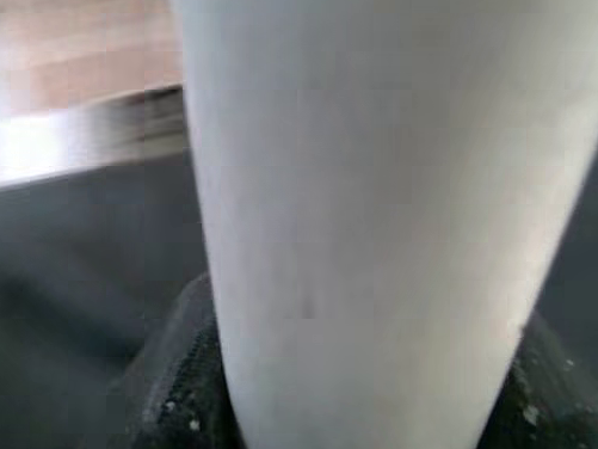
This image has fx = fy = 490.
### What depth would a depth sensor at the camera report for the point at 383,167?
The depth is 47 mm.

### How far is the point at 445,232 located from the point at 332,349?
About 17 mm, straight-line.

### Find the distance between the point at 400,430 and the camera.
About 56 mm.

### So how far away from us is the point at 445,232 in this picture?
The depth is 51 mm.

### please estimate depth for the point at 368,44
41 mm from the camera.

